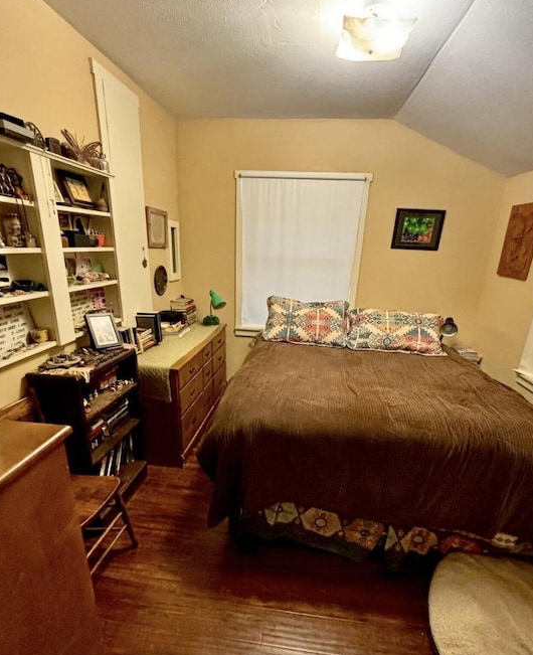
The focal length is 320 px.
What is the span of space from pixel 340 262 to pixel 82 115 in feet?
7.12

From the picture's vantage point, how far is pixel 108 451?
171 centimetres

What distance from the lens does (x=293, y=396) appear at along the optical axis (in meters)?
1.57

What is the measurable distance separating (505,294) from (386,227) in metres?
1.10

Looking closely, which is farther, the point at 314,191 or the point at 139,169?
the point at 314,191

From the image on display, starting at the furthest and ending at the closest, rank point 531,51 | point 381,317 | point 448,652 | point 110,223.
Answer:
1. point 381,317
2. point 110,223
3. point 531,51
4. point 448,652

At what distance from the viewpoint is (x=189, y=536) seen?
1.60m

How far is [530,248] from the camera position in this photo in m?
2.34

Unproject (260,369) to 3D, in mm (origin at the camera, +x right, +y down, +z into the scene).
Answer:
(-33, 261, 1941)

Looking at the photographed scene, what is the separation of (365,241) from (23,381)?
2.72 metres

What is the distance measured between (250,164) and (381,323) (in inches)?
71.4

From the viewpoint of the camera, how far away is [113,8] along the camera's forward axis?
61.3 inches

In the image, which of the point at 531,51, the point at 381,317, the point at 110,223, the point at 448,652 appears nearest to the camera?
the point at 448,652

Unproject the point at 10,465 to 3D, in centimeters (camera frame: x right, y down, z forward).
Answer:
(-49, 26, 60)

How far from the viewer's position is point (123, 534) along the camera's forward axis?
5.29 feet

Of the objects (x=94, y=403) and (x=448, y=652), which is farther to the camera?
(x=94, y=403)

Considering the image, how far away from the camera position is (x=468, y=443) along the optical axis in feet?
4.29

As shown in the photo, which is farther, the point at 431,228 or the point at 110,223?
the point at 431,228

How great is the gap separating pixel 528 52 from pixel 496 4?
29 centimetres

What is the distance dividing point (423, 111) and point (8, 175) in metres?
2.59

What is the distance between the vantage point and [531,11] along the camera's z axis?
1.32 m

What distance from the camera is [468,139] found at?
7.96ft

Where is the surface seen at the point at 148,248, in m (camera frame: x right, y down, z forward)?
(-0.90, -0.60, 2.49)
